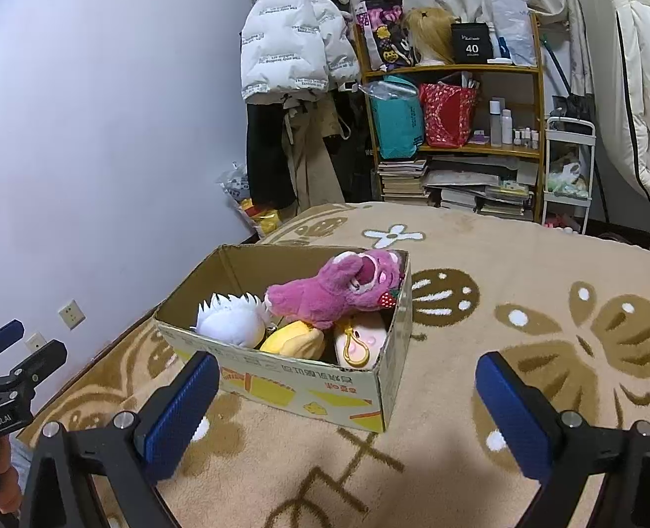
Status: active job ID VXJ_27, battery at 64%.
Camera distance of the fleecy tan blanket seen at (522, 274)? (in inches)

14.8

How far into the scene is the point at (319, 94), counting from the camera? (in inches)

42.2

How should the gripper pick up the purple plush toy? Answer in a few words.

Gently, around its soft body

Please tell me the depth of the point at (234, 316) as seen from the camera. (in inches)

10.6

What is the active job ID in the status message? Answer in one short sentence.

The active job ID is VXJ_27.

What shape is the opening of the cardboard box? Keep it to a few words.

Roughly rectangular

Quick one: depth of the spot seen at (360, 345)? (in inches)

11.0

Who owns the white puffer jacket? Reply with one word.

Unknown

